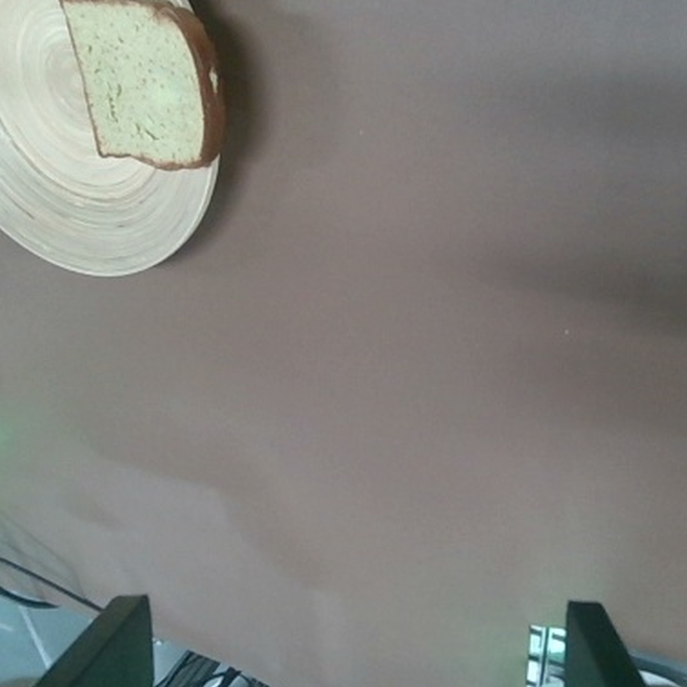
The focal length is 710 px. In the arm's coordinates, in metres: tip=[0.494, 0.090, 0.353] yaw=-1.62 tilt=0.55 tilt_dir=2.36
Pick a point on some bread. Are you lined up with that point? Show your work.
Bread: pixel (146, 59)
Going straight down, the gripper lands at: (598, 197)
Gap right in the image ≈ -0.299 m
Gap up in the image ≈ 0.080 m
Image right, in the arm's axes = (cos(yaw), sin(yaw)) = (cos(-1.62), sin(-1.62)) = (-0.049, -0.999)
Image up, in the arm's axes = (-sin(yaw), cos(yaw)) = (0.999, -0.049)
Move = gap right · image right + gap up · image up = -0.299 · (-0.049, -0.999) + 0.080 · (0.999, -0.049) = (0.095, 0.295) m
Goal = tip + move = (0.494, 0.090) + (0.095, 0.295) = (0.589, 0.385) m
Length of the move = √(0.095² + 0.295²) = 0.310 m
Lined up (within 0.02 m)? 0.310 ≥ 0.02, so no
